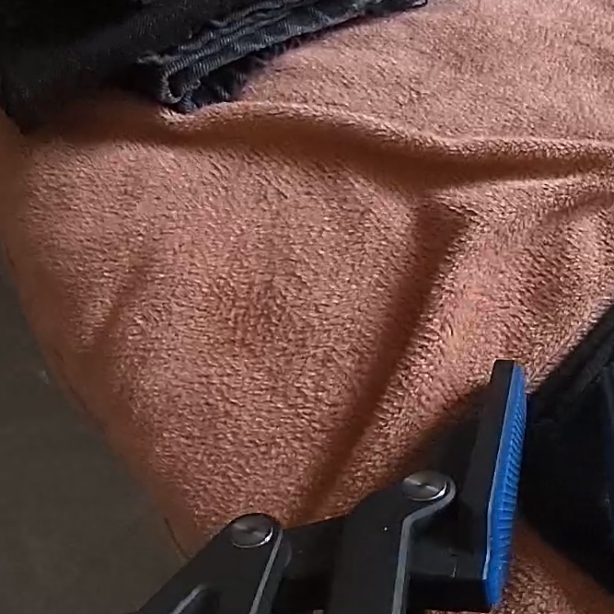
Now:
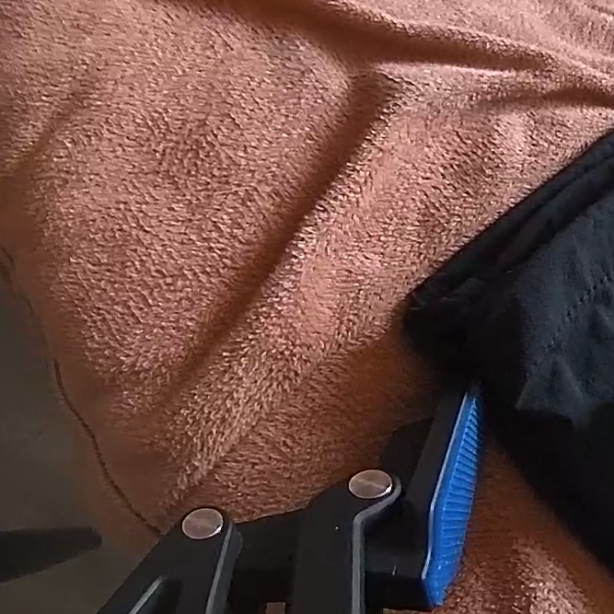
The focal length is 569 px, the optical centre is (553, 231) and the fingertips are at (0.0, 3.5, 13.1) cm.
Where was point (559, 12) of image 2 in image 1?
out of view
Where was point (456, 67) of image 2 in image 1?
[518, 182]
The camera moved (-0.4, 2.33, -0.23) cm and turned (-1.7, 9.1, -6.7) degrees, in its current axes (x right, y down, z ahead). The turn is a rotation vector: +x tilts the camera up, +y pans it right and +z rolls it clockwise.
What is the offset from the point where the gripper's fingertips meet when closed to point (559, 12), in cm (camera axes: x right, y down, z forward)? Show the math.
Same point in image 1: out of view, so can't triangulate
Depth by eye: about 19.1 cm
Right of the camera: about 0.2 cm
Down from the camera: about -7.8 cm
From the fingertips = (right, down, depth) - fingertips = (0.2, -7.8, 19.1) - (0.0, 3.5, 13.1) = (0.2, -11.3, 6.0) cm
Between the fingers? no
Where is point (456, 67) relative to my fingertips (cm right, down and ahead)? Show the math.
Same point in image 1: (518, 182)
Lens distortion: too large to triangulate
Depth by eye: about 14.0 cm
Right of the camera: about -2.5 cm
Down from the camera: about -4.2 cm
From the fingertips = (right, down, depth) - fingertips = (-2.5, -4.2, 14.0) - (0.0, 3.5, 13.1) = (-2.5, -7.7, 0.9) cm
Between the fingers? no
